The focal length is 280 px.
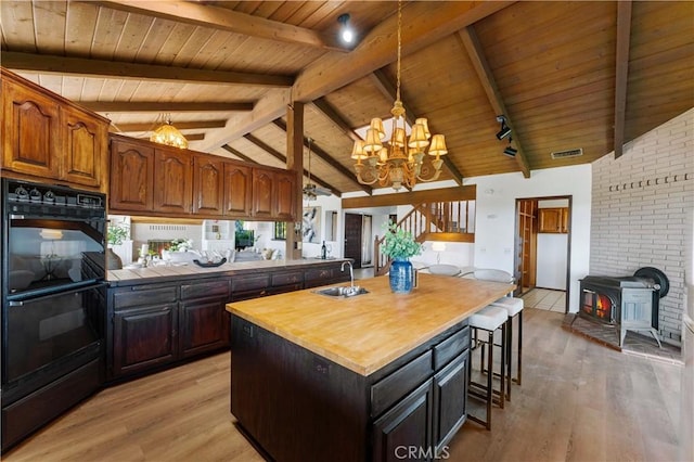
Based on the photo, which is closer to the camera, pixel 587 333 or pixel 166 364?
pixel 166 364

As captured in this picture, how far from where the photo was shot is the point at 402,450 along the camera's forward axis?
4.59 ft

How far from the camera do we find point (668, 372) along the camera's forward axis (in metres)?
2.96

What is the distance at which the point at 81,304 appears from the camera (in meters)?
2.27

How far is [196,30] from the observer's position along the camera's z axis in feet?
9.26

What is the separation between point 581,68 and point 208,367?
5.51 metres

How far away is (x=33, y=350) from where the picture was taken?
1.94m

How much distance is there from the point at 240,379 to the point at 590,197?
618cm

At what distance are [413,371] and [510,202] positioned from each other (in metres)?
5.67

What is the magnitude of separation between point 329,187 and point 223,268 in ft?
20.9

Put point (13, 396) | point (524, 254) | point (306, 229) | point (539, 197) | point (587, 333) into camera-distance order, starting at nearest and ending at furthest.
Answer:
point (13, 396)
point (587, 333)
point (539, 197)
point (524, 254)
point (306, 229)

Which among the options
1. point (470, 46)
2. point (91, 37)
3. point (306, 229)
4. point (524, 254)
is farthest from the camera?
point (306, 229)

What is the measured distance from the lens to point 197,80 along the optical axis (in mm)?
3451

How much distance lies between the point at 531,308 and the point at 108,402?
21.2ft

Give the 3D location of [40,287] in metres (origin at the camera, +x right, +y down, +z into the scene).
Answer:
(-2.12, 0.39, 1.97)

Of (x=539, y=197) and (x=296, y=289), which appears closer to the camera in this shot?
(x=296, y=289)

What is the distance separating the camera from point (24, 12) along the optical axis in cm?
217

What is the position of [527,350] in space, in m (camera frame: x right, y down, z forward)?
(2.23, 1.48, 3.52)

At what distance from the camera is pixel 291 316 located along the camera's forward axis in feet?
5.57

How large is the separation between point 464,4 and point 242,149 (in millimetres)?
6996

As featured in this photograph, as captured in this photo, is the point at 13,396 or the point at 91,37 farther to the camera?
the point at 91,37

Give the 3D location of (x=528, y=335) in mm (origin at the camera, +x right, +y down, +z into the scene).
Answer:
(2586, 1490, 4055)

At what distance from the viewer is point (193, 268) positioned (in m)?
3.37
